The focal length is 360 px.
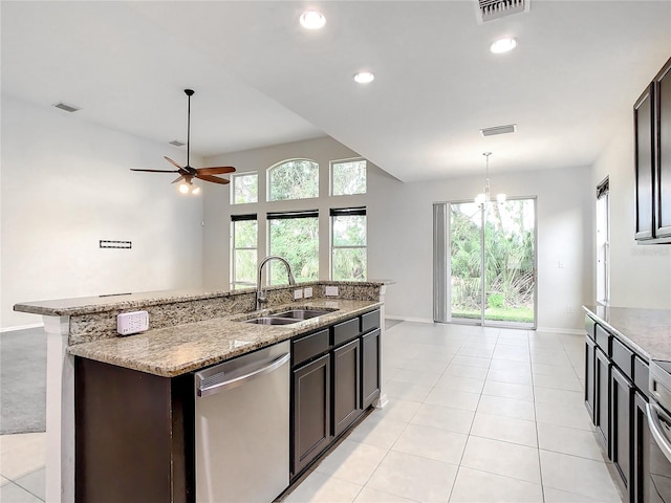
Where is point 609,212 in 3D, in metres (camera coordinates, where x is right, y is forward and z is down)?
(3.40, 4.52, -0.49)

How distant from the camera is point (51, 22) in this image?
146 inches

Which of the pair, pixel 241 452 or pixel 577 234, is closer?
pixel 241 452

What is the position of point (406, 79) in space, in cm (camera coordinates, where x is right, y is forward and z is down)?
(57, 291, -138)

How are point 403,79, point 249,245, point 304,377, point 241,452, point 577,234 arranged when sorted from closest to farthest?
point 241,452 → point 304,377 → point 403,79 → point 577,234 → point 249,245

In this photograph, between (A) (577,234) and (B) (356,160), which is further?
(B) (356,160)

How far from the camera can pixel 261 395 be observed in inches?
66.5

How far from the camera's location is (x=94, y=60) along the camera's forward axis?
14.4 ft

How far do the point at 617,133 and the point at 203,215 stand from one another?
816cm

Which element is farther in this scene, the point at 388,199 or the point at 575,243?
the point at 388,199

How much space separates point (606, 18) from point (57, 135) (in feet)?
24.6

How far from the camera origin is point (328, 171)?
300 inches

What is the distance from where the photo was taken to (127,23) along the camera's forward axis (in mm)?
3658

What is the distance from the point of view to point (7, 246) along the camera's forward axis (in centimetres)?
557

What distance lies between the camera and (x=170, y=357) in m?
1.41

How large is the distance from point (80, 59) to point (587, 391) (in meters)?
6.18

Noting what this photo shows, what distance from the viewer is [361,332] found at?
2721 millimetres

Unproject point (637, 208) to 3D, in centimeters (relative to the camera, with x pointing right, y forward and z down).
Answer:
(195, 235, -28)

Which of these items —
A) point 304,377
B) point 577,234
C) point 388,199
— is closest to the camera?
point 304,377

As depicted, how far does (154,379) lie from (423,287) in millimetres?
6026

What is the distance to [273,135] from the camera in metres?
7.40

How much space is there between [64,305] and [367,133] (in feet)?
11.2

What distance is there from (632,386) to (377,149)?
3795 millimetres
